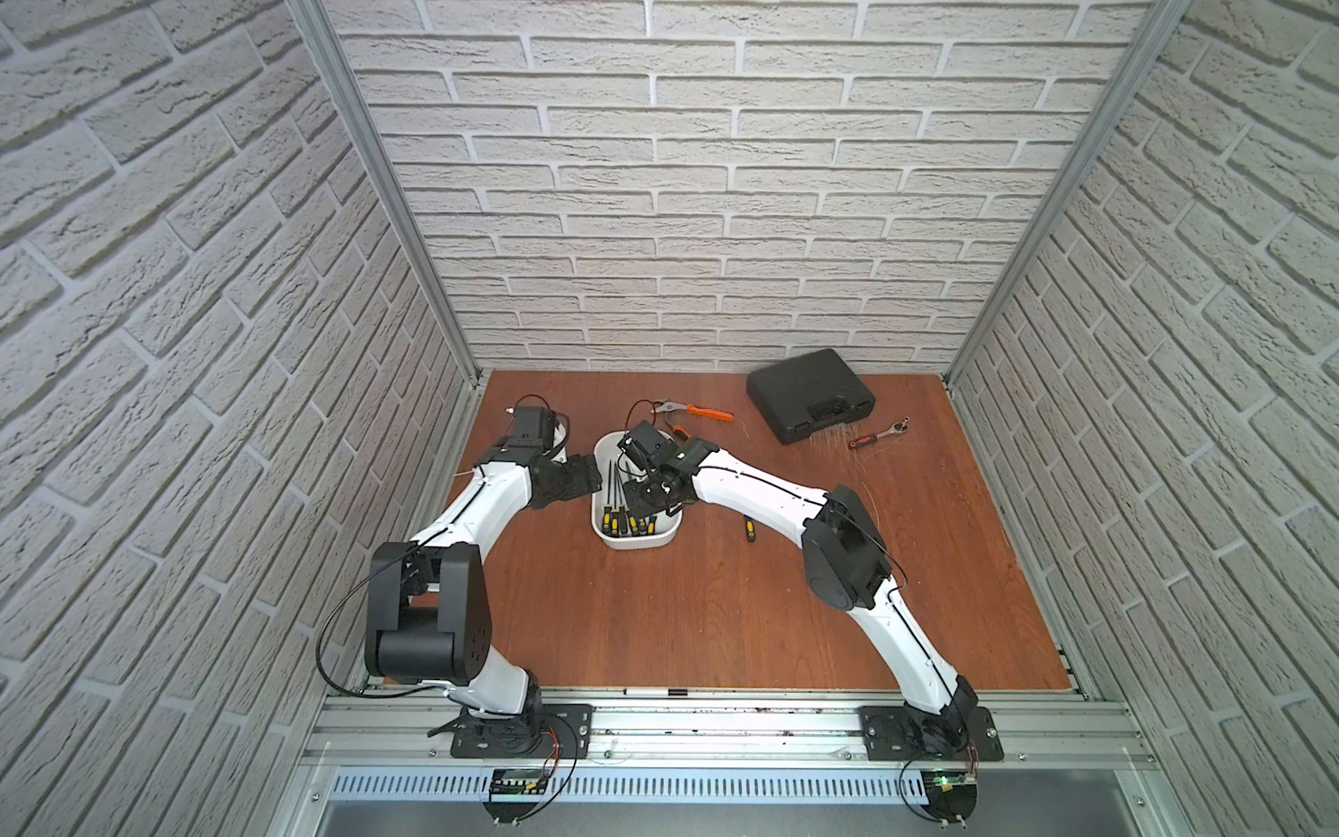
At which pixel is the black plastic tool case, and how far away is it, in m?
(798, 397), 1.132 m
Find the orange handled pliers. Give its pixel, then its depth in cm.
(668, 405), 116.1 cm
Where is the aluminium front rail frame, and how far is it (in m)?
(770, 768), 0.742 m
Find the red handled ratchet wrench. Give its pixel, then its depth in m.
(902, 425), 1.113 m
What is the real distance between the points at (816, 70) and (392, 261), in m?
0.802
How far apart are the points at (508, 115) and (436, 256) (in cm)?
33.8
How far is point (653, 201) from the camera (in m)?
0.940
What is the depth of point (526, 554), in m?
0.936
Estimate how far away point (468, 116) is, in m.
0.827
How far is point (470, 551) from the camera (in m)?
0.466
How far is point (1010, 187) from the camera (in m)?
0.919
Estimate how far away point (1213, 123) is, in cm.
65.1
